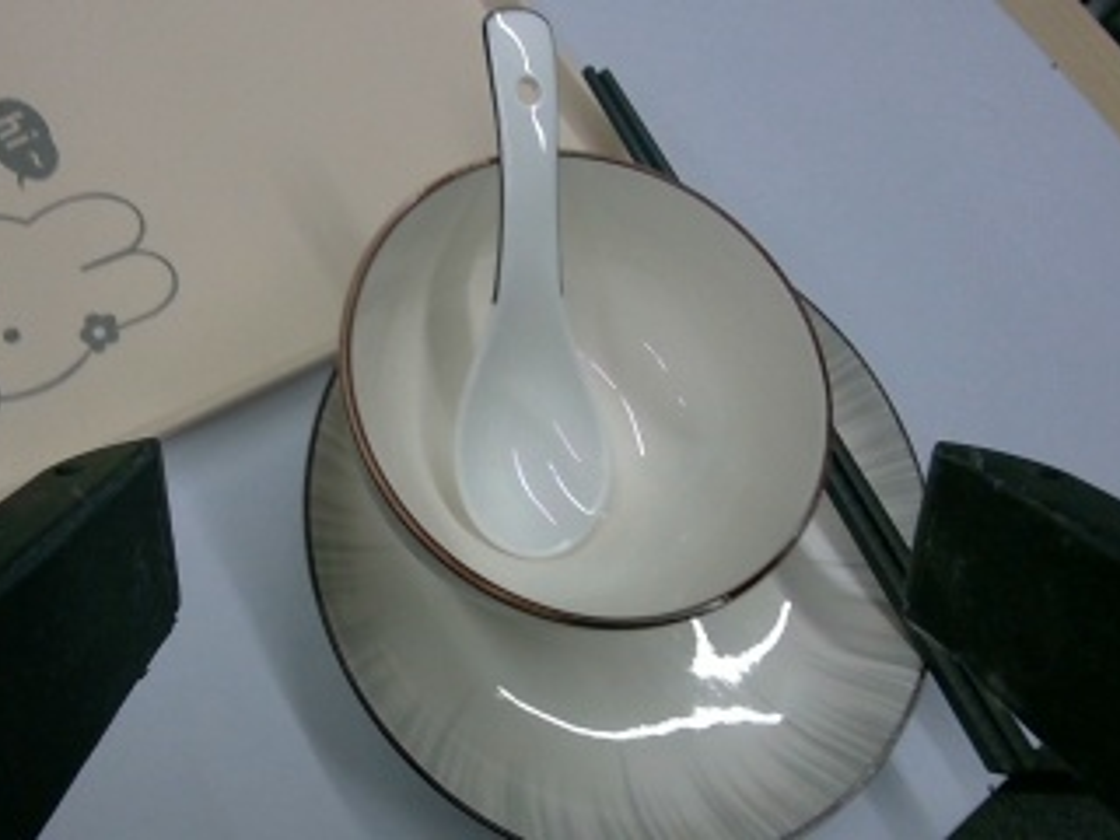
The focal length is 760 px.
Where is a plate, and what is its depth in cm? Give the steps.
Location: (701, 726)
Endpoints: (314, 579), (901, 726)
Apparent span = √((901 − 314)² + (726 − 579)²) = 605 px
Physical span ≈ 16.2 cm
Distance = focal length × physical span ÷ apparent span = 760 × 16.2 ÷ 605 = 20.4 cm
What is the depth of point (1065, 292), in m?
0.31
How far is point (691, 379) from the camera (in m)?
0.22
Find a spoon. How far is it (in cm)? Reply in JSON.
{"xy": [530, 439], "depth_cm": 20.7}
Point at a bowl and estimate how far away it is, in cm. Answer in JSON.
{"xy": [694, 341], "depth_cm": 21.5}
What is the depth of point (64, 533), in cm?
6.9
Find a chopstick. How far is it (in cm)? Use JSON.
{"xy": [1009, 754], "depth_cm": 22.4}
